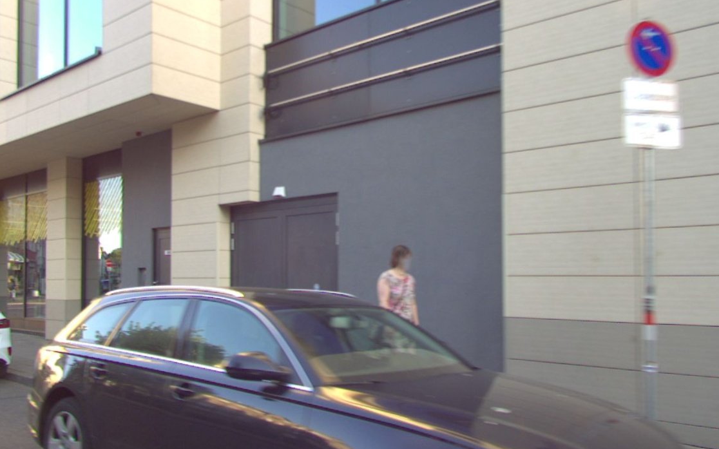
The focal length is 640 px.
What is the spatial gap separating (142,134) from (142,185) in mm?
916

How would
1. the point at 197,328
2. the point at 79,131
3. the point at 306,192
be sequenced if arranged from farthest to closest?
the point at 79,131, the point at 306,192, the point at 197,328

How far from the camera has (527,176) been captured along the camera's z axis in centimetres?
673

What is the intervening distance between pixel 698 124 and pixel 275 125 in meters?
6.21

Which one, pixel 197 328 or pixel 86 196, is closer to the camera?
pixel 197 328

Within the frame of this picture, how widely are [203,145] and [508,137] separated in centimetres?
521

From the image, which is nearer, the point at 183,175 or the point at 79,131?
the point at 183,175

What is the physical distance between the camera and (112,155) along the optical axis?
13.0m

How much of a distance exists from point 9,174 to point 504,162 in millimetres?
12864

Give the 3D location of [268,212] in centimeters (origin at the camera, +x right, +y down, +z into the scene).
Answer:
(-136, -17, 953)

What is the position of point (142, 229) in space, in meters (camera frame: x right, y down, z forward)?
(-3.99, 0.10, 11.58)

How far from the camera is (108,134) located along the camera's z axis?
11438 mm

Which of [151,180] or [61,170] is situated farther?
[61,170]

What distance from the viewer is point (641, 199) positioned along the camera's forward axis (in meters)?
6.02

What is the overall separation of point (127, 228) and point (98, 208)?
7.19 feet

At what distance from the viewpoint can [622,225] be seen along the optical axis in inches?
241

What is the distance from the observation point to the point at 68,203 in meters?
13.4

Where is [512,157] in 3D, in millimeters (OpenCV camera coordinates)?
(1590, -678, 6858)

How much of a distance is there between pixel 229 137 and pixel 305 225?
1912 millimetres

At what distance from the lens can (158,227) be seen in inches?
444

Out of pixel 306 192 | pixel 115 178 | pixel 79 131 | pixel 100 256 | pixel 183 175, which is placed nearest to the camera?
pixel 306 192

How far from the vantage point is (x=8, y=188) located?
16524 millimetres

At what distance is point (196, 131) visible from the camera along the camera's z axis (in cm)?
1036
